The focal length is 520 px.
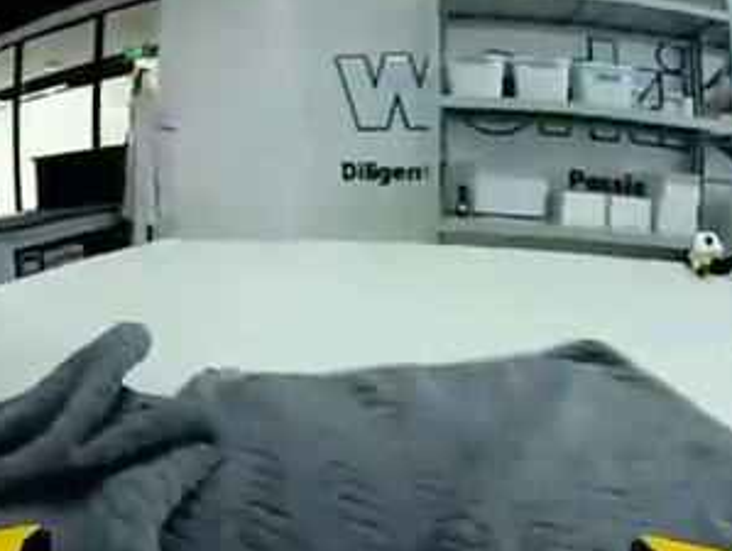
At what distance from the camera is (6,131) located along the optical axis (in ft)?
12.766

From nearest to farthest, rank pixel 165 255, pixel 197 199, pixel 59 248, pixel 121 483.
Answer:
1. pixel 121 483
2. pixel 165 255
3. pixel 59 248
4. pixel 197 199

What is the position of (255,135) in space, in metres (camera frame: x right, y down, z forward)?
(-0.620, -0.807, 2.847)

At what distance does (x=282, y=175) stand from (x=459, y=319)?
7.969 ft

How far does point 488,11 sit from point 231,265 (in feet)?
7.262

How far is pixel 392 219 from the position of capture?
116.32 inches

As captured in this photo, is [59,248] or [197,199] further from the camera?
[197,199]

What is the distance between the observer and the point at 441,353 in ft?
1.686

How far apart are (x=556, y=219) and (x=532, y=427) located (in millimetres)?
2324

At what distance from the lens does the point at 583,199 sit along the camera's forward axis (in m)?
2.376

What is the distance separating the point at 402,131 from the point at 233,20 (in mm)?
1189

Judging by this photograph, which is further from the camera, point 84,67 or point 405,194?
point 84,67

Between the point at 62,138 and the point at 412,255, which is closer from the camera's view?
the point at 412,255

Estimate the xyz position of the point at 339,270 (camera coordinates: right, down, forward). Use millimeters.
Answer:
(-49, -9, 940)

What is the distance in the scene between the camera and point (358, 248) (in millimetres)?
1200

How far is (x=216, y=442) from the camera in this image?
0.314 metres

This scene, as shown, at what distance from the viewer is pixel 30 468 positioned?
24.9 cm

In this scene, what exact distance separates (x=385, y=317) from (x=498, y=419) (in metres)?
0.304

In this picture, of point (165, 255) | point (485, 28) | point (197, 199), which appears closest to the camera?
point (165, 255)

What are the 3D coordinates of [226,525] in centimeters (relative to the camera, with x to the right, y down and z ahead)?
(-7.1, 12.9, 23.8)

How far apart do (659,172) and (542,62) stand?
3.290 feet

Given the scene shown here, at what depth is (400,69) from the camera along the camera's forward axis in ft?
9.105

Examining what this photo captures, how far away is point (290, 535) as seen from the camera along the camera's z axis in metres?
0.232
